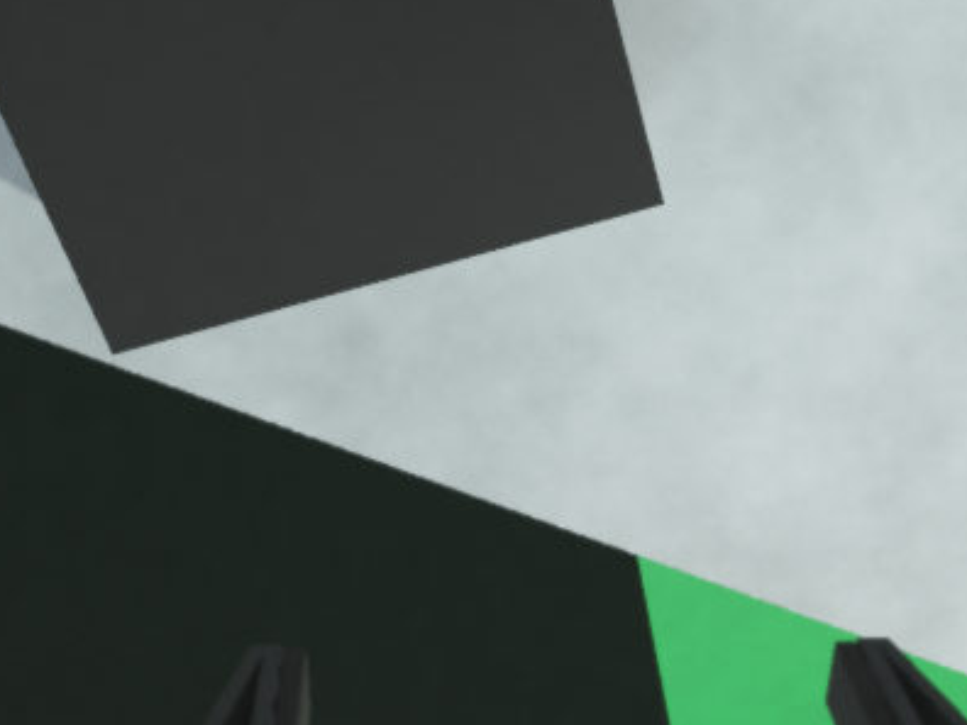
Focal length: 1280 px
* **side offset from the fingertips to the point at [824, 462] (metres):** 0.14 to the right
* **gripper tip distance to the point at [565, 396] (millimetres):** 361
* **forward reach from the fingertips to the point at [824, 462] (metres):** 0.32
